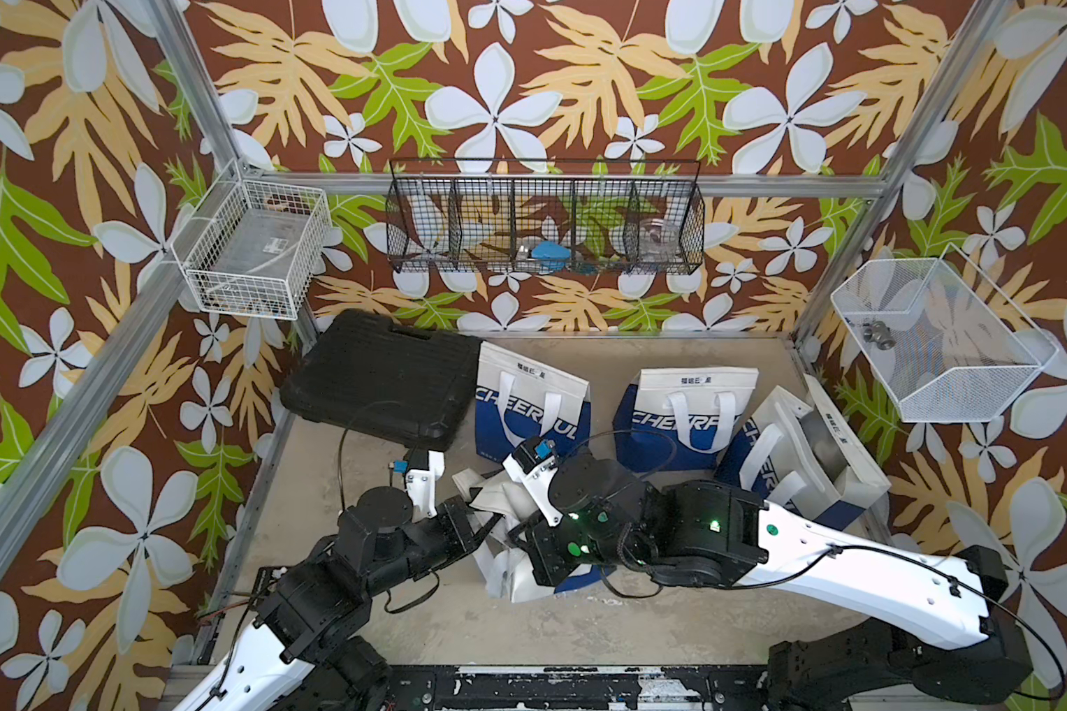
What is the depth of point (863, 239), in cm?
103.1
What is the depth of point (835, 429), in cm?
74.1
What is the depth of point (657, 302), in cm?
121.1
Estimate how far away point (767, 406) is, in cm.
81.9
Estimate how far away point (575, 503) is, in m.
0.43
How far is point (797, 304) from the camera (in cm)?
120.5
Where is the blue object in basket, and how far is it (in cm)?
(551, 254), 96.4 cm
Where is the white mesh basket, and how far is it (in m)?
(905, 315), 0.906 m
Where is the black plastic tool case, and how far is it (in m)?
(395, 382), 1.048 m
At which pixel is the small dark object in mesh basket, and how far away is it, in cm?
(878, 332), 86.2 cm
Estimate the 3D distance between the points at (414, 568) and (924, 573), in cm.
47.7
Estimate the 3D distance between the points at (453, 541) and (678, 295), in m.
0.83
